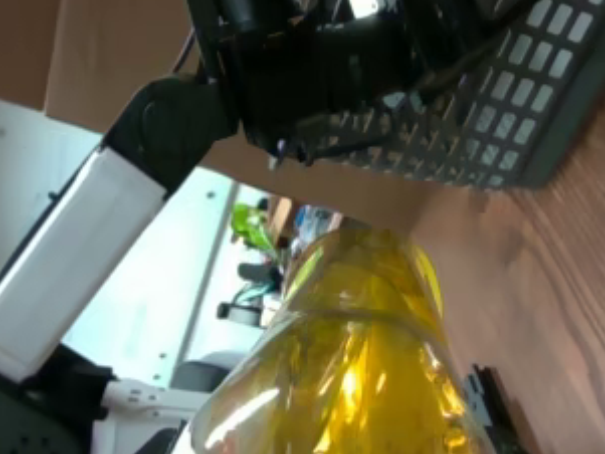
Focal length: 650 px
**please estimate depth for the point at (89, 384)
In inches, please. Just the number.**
19.9

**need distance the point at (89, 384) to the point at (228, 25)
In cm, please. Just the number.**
28.9

